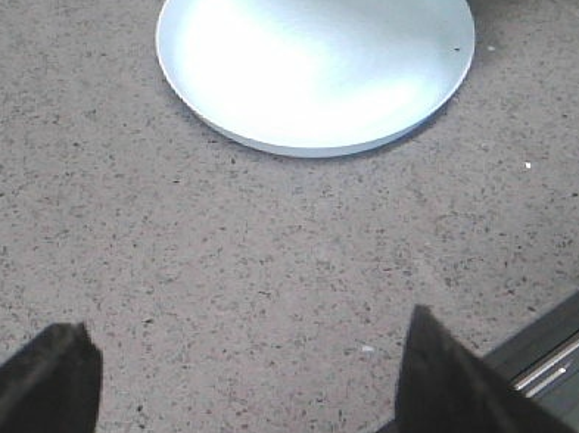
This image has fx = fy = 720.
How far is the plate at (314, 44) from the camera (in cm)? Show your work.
Actual size: about 17.8 cm
Edge pixels: (164, 3), (458, 87)
Size in pixels = sqrt((458 - 164)^2 + (87 - 3)^2) = 306 px
Depth = focal length * actual size / size in pixels = 720 * 17.8 / 306 = 41.9 cm
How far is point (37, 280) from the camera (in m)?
0.353
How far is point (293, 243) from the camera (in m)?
0.357
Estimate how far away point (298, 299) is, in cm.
34.0
